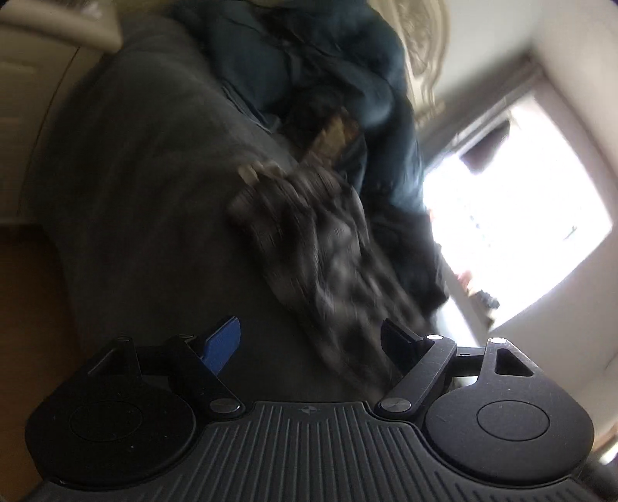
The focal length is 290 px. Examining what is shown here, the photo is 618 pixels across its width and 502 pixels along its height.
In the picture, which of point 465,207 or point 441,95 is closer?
point 441,95

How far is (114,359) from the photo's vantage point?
75 millimetres

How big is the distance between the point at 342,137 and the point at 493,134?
2381mm

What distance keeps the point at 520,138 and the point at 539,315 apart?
169.8cm

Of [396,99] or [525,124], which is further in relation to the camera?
[525,124]

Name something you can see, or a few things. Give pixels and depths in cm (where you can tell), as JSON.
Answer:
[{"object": "black-and-white checked garment", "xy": [320, 247]}, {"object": "bright window", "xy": [513, 200]}, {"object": "grey bed sheet", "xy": [146, 185], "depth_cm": 22.8}]

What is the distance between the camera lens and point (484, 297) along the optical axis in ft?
7.626

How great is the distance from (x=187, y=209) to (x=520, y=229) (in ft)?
9.890

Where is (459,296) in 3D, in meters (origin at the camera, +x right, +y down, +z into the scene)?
(1.291, 0.379, 2.257)

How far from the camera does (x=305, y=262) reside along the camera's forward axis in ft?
0.711

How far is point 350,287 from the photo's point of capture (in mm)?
288

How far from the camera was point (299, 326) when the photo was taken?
21.9 centimetres

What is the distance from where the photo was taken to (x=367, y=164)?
736 millimetres

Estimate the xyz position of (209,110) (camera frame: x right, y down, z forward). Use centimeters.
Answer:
(-11.4, -16.0, 28.1)

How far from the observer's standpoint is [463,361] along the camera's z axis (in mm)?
83

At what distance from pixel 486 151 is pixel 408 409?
276.9cm

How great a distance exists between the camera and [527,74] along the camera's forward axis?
5.469ft

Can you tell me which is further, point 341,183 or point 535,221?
point 535,221
